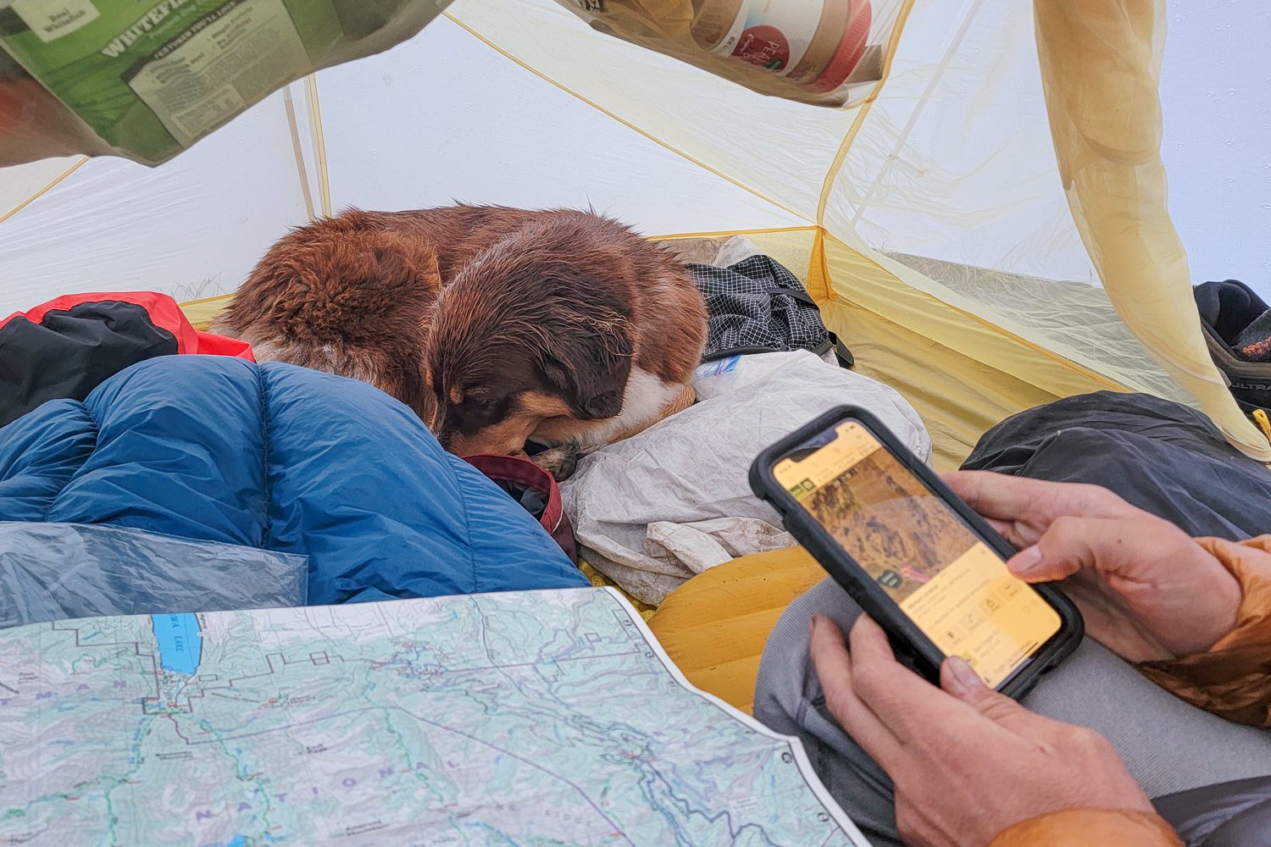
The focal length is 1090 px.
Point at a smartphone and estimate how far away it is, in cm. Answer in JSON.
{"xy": [913, 551], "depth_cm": 47.1}
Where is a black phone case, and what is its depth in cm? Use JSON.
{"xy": [867, 585], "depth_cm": 45.4}
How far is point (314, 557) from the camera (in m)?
0.54
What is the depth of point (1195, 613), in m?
0.45
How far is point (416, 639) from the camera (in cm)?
44.9
